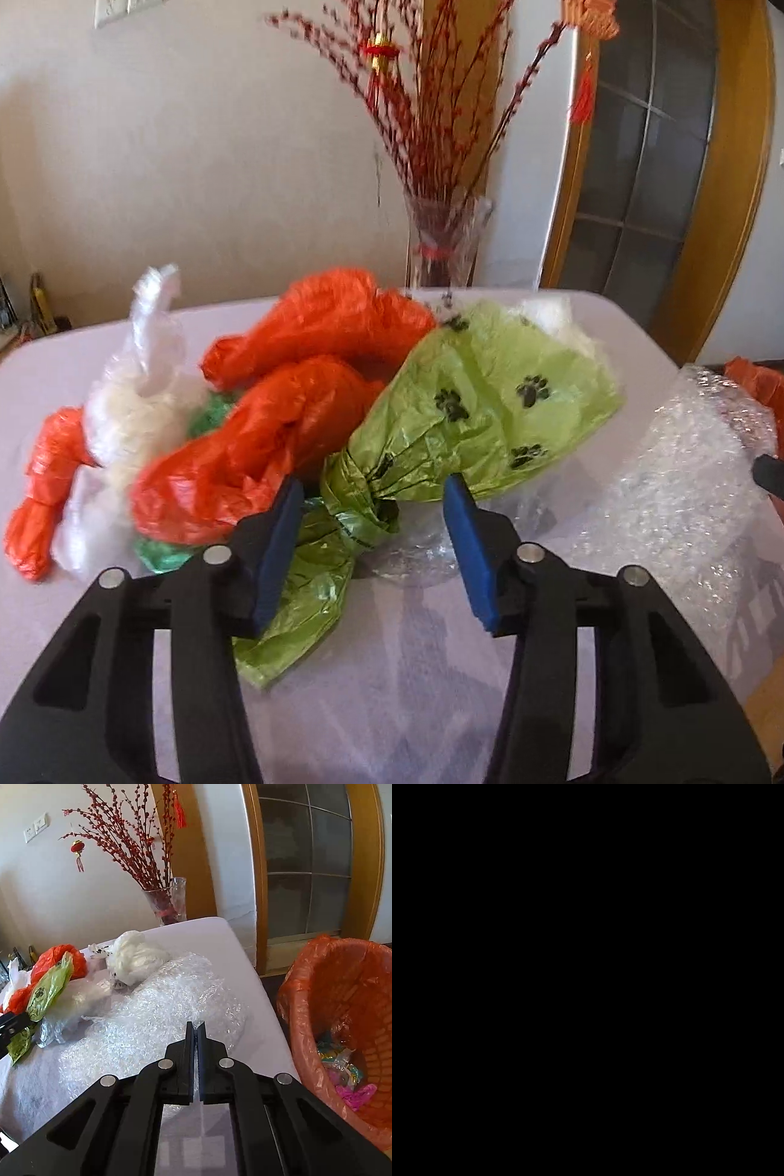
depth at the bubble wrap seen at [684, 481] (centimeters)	18.0
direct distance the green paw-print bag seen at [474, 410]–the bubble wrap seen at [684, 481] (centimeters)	17.3
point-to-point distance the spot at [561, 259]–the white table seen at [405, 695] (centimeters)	99.4
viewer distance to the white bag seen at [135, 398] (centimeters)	15.2
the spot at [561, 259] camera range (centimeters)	86.2
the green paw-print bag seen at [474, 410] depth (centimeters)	14.0
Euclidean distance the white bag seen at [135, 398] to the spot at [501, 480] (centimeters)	17.2
